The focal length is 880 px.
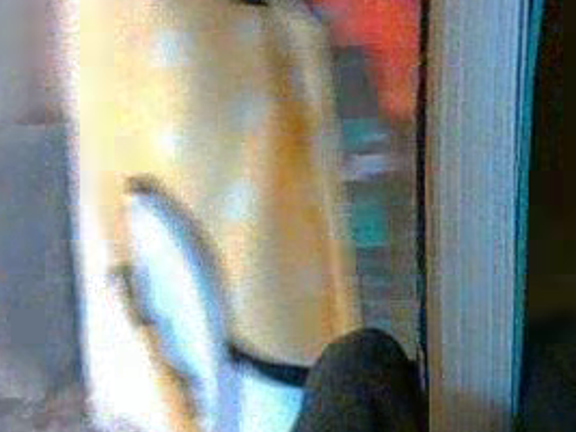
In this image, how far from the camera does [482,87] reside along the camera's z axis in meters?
0.076

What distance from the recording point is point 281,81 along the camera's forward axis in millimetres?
219

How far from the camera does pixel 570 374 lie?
73 millimetres

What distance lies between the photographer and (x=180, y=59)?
0.228 meters

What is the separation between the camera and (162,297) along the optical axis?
0.245m

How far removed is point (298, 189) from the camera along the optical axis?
0.688 ft

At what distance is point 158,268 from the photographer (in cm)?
24.2

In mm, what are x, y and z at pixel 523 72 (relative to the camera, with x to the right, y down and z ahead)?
(20, -12, 76)

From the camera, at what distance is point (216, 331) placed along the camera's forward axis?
0.699ft

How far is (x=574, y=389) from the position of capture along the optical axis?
7.2 centimetres
